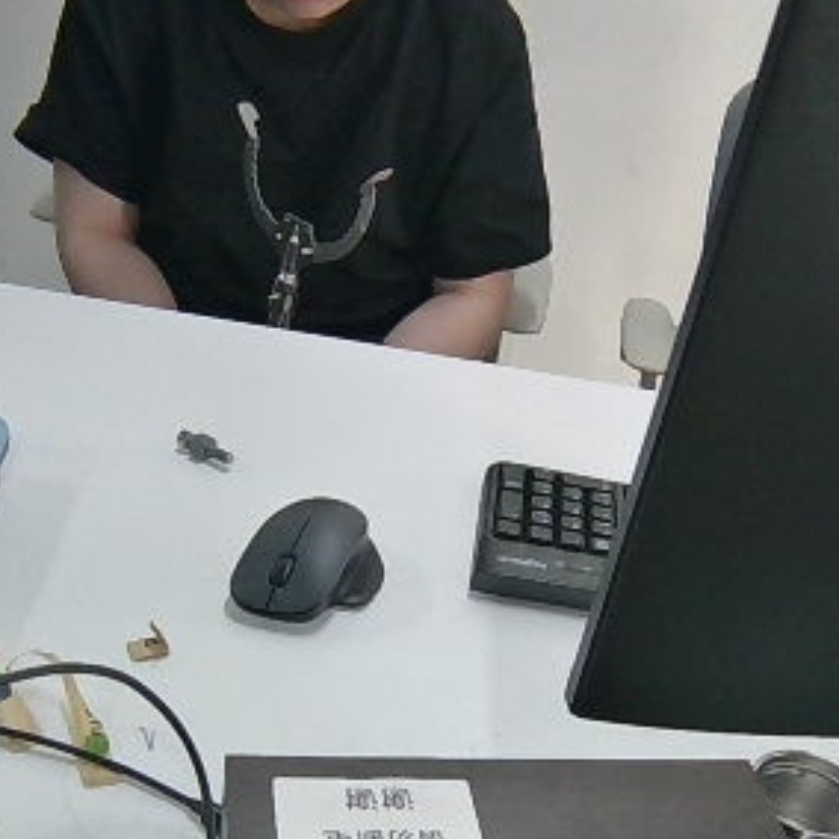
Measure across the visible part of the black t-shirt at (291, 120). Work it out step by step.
Physical span ≈ 51.7 cm
Opposite edges: (28, 117), (536, 124)
Apparent span = √((536 − 28)² + (124 − 117)²) = 508 px
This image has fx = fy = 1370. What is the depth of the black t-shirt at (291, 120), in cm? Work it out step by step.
Distance = focal length × physical span / apparent span = 1370 × 51.7 / 508 = 139.4 cm
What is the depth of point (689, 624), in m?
0.466
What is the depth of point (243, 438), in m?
0.895
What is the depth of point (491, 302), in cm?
142.8
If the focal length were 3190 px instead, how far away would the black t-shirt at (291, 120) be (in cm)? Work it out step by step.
Distance = focal length × physical span / apparent span = 3190 × 51.7 / 508 = 324.7 cm
